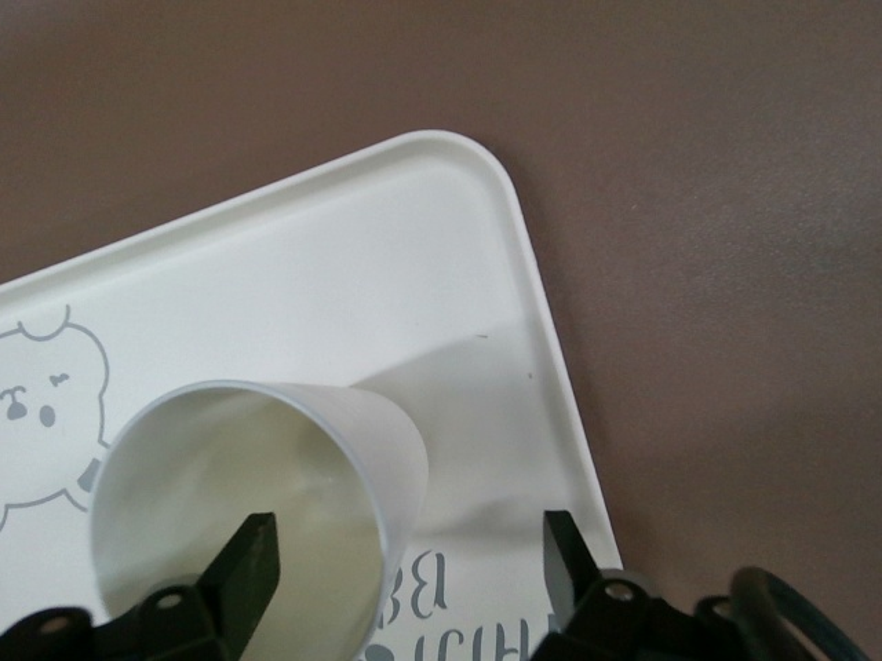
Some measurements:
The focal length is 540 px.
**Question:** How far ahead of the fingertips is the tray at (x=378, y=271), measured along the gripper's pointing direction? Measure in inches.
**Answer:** approximately 1.8 in

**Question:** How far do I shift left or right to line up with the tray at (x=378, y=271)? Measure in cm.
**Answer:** 1.4 cm left

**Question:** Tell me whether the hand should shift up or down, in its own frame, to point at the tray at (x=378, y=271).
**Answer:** up

